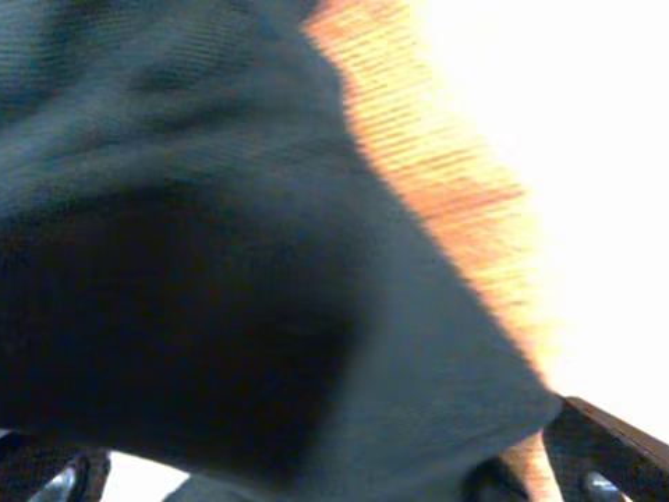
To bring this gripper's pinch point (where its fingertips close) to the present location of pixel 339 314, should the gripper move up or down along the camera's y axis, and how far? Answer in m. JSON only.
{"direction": "up", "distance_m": 0.019}

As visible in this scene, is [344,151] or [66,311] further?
[66,311]

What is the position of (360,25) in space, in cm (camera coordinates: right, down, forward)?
(0.6, -5.4, 10.9)

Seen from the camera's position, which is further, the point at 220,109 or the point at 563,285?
the point at 220,109

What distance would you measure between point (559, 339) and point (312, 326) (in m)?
0.059

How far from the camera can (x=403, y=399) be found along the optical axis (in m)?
0.112

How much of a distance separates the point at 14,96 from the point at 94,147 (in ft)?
0.103

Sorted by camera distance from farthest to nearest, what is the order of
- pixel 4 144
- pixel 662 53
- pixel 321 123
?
pixel 4 144
pixel 321 123
pixel 662 53

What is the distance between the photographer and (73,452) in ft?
0.261

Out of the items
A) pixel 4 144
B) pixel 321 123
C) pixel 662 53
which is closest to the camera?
pixel 662 53

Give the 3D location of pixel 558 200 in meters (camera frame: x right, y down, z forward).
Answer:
(0.049, -0.011, 0.099)

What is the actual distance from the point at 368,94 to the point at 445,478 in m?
0.096

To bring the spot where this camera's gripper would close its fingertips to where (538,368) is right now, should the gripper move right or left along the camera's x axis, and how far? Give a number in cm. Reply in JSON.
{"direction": "right", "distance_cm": 4.7}

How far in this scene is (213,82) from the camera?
0.395ft

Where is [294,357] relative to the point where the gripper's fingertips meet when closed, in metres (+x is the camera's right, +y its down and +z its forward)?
(-0.011, -0.007, 0.022)

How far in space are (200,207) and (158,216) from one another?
13mm

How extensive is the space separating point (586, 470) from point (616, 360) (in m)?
0.029

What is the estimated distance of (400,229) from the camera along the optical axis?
11.1 centimetres

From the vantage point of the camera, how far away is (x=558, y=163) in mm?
98

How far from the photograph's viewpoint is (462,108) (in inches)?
4.07

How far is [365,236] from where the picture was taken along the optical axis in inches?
4.45

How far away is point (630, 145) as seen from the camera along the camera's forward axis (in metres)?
0.093

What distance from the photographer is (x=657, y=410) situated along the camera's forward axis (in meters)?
0.097

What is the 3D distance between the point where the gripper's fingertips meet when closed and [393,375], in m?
0.023

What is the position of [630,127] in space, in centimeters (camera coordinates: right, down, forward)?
(6.2, -2.6, 9.3)

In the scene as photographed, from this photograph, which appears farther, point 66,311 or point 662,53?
point 66,311

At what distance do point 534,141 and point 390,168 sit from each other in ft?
0.107
